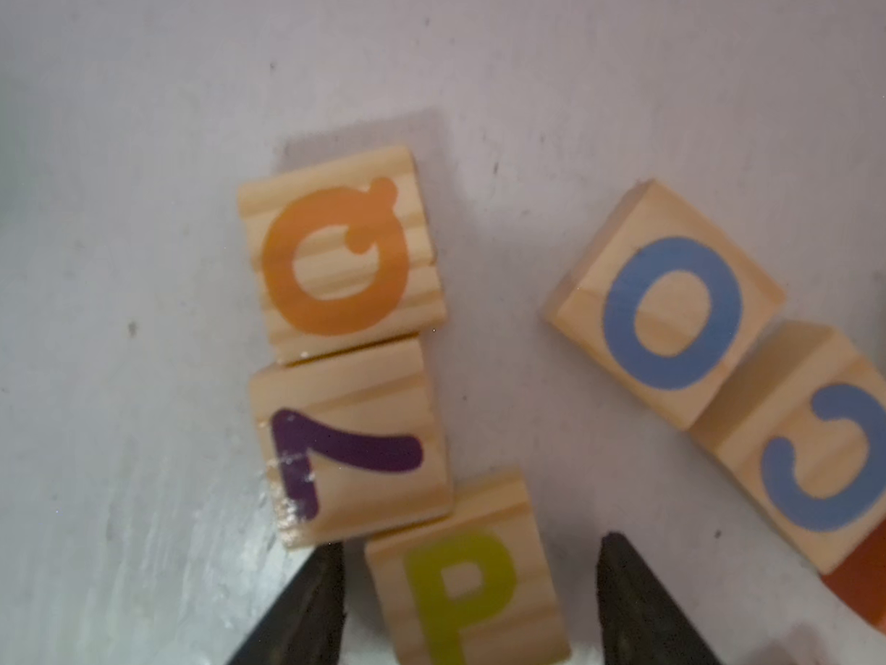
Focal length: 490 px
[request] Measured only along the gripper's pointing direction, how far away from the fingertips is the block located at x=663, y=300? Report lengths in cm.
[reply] Approximately 1.4 cm.
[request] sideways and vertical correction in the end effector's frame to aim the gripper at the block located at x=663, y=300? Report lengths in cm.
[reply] Right: 3.1 cm, up: 4.7 cm.
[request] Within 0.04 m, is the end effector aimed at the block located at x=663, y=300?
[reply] Nope
